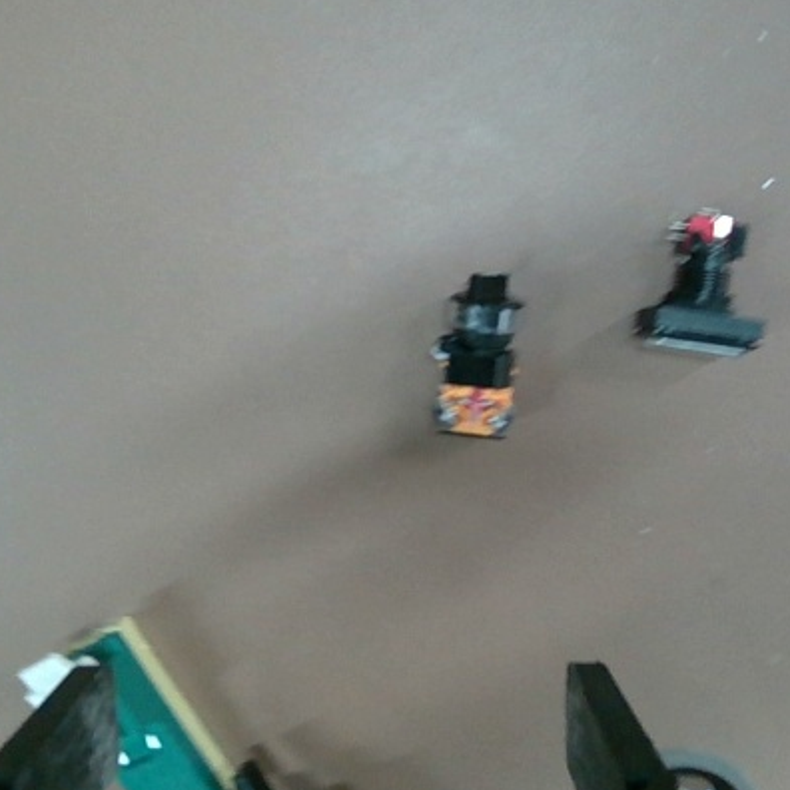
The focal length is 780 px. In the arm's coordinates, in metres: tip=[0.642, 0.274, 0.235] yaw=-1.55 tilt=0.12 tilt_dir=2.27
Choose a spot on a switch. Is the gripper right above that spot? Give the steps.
Switch: pixel (158, 753)
Going straight down, the gripper lands at: (411, 433)
Gap right in the image ≈ -0.138 m
Gap up in the image ≈ -0.173 m
Image right, in the arm's axes = (cos(yaw), sin(yaw)) = (cos(-1.55), sin(-1.55)) = (0.021, -1.000)
Image up, in the arm's axes = (-sin(yaw), cos(yaw)) = (1.000, 0.021)
Move = gap right · image right + gap up · image up = -0.138 · (0.021, -1.000) + (-0.173) · (1.000, 0.021) = (-0.176, 0.134) m
Target = tip + move = (0.642, 0.274) + (-0.176, 0.134) = (0.466, 0.408) m
Distance to move = √((-0.176)² + 0.134²) = 0.221 m
Lined up (within 0.02 m)? 0.221 ≥ 0.02, so no
